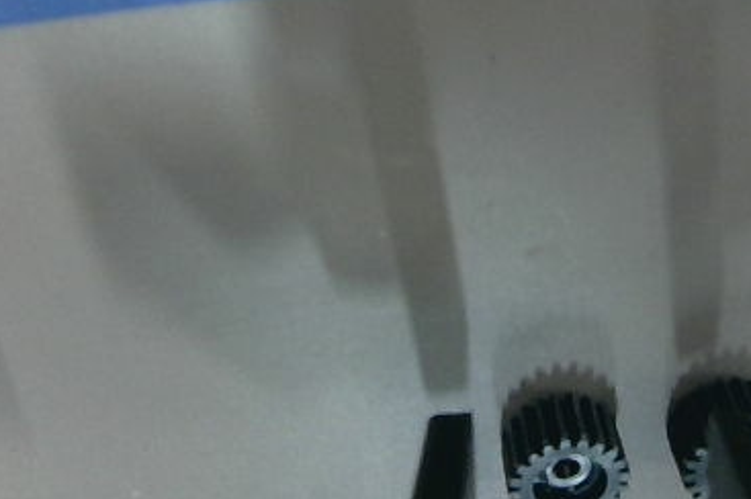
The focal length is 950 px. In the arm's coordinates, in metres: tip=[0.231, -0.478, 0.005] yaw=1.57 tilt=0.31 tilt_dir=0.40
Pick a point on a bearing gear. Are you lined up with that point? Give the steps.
Bearing gear: pixel (563, 463)
Going straight down, the gripper lands at: (586, 451)
Offset right in the image ≈ -0.003 m
Offset up in the image ≈ -0.006 m
Image right, in the arm's axes = (cos(yaw), sin(yaw)) = (cos(1.57), sin(1.57)) = (0.001, 1.000)
Image up, in the arm's axes = (-sin(yaw), cos(yaw)) = (-1.000, 0.001)
Move = offset right × image right + offset up × image up = -0.003 × (0.001, 1.000) + (-0.006) × (-1.000, 0.001) = (0.006, -0.003) m
Target = tip + move = (0.231, -0.478) + (0.006, -0.003) = (0.237, -0.481) m
Length of the move = √(0.006² + (-0.003)²) = 0.007 m
Lined up (within 0.02 m)? 0.007 < 0.02, so yes
